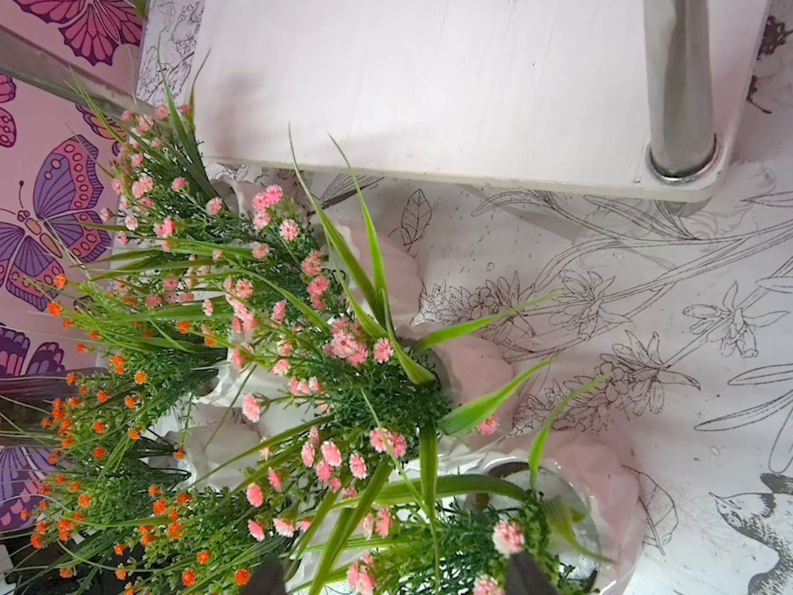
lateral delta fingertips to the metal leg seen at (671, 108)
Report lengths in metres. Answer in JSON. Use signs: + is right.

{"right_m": 0.108}

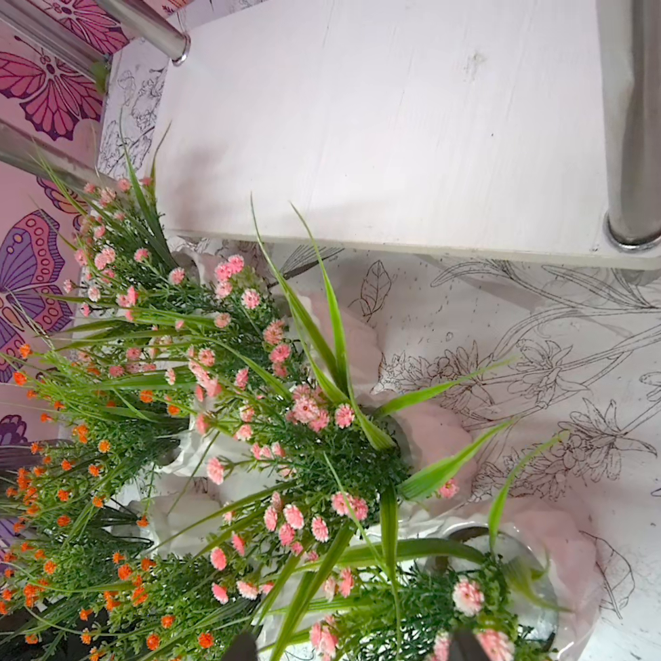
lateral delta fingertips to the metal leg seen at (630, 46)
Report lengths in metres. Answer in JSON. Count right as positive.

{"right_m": 0.076}

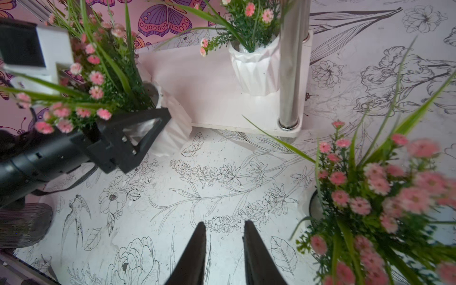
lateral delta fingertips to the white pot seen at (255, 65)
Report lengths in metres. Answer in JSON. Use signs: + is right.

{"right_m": 0.043}

